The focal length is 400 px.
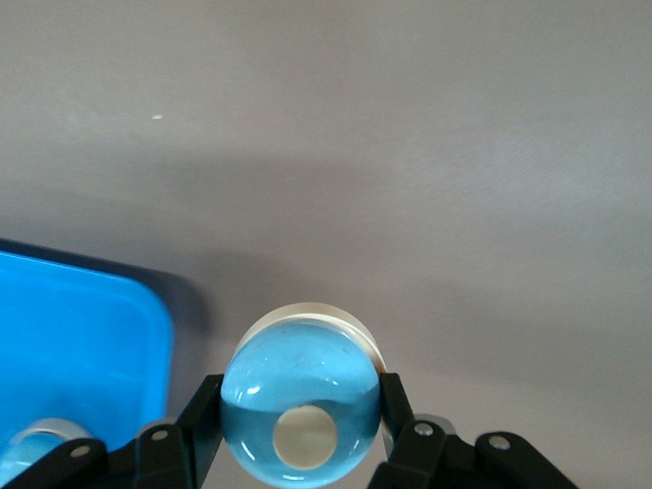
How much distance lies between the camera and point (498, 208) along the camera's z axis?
0.254 m

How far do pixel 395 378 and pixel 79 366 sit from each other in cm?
26.2

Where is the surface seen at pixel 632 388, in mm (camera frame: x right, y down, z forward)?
(208, 98, 266)

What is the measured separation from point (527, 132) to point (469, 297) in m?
0.111

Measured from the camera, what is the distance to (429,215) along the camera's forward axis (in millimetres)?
258

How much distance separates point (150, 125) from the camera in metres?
0.263

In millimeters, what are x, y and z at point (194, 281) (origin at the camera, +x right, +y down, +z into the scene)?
(-92, 26, 279)

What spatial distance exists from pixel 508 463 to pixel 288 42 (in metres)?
0.246

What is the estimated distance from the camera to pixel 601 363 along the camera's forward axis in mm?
265

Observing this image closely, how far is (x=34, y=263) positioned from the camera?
9.90 inches

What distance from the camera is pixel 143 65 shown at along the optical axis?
25.7 centimetres

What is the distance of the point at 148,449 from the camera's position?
0.345 feet

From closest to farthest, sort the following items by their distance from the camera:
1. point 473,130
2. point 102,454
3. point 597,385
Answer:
point 102,454
point 473,130
point 597,385

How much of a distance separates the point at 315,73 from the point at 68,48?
16.5 centimetres

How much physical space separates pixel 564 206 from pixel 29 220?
36.6 cm

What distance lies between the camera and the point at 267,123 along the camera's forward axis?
0.842 feet

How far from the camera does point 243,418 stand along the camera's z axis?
127mm

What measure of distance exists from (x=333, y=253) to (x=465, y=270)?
0.089 m

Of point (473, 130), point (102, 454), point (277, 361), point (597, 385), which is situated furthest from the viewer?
point (597, 385)

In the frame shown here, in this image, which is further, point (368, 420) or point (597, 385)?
point (597, 385)

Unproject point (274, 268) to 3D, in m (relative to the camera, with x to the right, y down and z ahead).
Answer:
(-0.035, 0.016, 0.273)

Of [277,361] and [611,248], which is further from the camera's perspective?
[611,248]
